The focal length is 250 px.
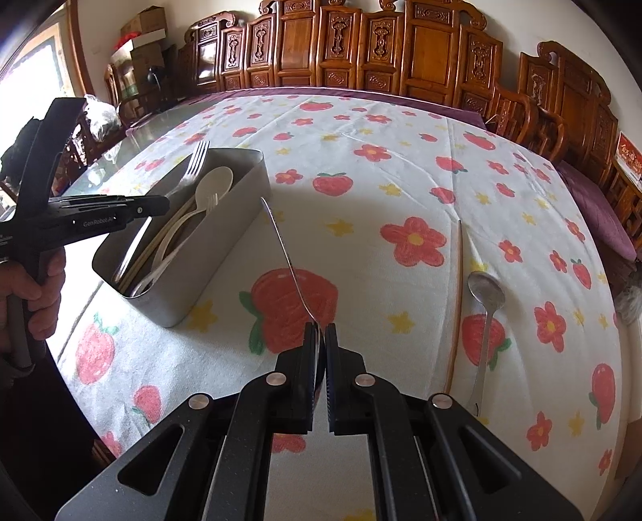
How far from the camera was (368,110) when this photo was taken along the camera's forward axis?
47.2cm

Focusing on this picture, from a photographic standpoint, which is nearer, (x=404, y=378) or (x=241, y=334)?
(x=404, y=378)

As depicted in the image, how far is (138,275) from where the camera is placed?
224 millimetres

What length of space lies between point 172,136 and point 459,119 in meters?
1.015

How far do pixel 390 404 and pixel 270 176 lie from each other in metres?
0.308

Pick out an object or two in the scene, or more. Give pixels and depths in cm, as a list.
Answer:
- metal spoon (486, 297): 18.9 cm
- thin curved metal utensil (287, 257): 22.8 cm
- box (225, 241): 22.4 cm
- single chopstick (458, 301): 19.2 cm

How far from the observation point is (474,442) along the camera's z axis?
48 mm

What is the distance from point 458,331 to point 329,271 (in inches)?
4.89

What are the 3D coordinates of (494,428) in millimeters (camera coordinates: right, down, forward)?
(135, 122, 125)

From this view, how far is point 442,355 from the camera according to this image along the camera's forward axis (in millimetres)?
166

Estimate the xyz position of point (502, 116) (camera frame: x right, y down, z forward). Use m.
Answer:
(0.699, -0.590, 0.604)

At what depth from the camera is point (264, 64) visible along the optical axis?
1.044m

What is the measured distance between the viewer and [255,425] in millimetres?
58

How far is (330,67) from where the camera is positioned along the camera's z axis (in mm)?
957

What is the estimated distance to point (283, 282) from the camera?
0.213m

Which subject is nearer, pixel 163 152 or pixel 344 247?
pixel 344 247

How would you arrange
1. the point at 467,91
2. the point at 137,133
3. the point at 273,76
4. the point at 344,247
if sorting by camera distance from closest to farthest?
the point at 344,247 < the point at 137,133 < the point at 467,91 < the point at 273,76

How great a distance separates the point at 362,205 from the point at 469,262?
132mm
